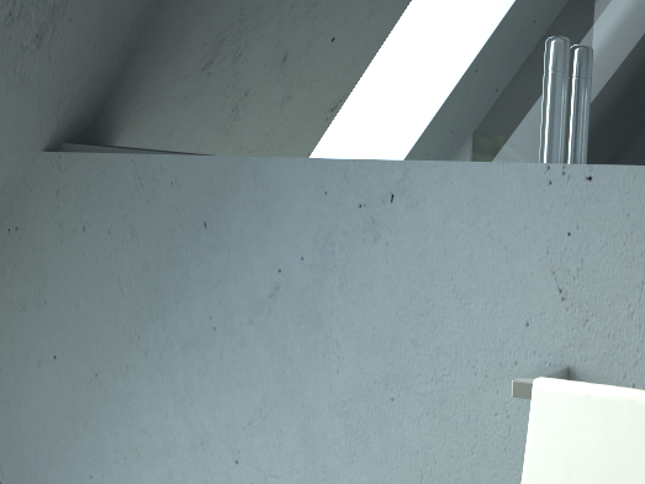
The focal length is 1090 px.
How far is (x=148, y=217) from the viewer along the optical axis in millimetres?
2463

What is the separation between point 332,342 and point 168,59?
2.63 ft

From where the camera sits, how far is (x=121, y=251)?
251 centimetres

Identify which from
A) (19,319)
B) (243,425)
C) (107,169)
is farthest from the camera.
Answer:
(19,319)

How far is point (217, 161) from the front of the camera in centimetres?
236

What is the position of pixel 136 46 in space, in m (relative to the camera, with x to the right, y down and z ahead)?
(-0.44, -0.46, 2.61)

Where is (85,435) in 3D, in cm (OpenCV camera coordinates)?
(-57, 46, 260)

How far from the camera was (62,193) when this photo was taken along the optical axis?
260 centimetres

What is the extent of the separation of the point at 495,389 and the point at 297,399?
0.45m

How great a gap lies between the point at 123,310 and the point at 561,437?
3.75 feet

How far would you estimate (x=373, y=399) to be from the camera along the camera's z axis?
2.18m

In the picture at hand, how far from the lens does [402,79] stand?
2.25 m

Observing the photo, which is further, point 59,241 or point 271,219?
point 59,241

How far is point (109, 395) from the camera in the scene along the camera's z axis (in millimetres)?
2552

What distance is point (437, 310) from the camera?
210 centimetres

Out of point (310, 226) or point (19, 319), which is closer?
point (310, 226)

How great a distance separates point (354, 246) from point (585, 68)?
55 cm

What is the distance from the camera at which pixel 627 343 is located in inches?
75.1

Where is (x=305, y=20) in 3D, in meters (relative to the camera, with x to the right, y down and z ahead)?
(-0.04, -0.47, 2.37)

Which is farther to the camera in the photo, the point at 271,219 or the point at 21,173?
the point at 21,173

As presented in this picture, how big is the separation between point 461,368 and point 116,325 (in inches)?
34.3

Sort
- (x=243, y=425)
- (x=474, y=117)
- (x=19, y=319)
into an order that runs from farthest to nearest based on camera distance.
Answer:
1. (x=19, y=319)
2. (x=243, y=425)
3. (x=474, y=117)

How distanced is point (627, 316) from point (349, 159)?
0.63 metres
